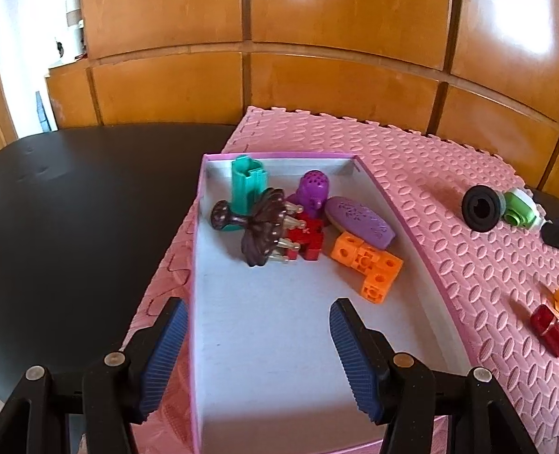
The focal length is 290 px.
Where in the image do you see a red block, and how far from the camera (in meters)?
(309,239), 0.244 meters

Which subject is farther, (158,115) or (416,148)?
(158,115)

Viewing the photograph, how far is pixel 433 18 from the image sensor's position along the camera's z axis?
0.36 metres

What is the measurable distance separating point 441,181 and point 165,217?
383 mm

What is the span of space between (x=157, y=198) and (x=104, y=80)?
0.42 meters

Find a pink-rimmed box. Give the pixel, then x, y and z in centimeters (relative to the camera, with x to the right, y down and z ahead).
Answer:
(410, 283), at (11.7, 5.0, 23.4)

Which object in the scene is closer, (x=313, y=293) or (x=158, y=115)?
(x=313, y=293)

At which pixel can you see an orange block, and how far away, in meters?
[365, 266], 0.231 meters

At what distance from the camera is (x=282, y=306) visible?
212mm

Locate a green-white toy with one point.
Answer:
(519, 211)

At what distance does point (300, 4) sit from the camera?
387 mm

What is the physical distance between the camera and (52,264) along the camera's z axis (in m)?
0.25

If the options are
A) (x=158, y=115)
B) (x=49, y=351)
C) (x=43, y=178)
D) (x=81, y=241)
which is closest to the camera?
(x=49, y=351)

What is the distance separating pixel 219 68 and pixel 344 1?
10.56 inches

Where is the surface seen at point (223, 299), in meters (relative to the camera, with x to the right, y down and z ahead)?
(-0.042, 0.055, 0.213)

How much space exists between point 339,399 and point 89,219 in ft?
1.10

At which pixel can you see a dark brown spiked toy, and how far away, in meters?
[265, 232], 0.204 meters

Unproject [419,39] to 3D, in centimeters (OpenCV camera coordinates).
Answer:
(25.8, -33.2, 39.2)

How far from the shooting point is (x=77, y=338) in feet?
0.60

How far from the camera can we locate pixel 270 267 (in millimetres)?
239

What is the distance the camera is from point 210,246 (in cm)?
25.1

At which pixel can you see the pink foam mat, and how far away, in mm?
(494, 255), 276 mm

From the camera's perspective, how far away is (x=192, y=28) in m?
0.43
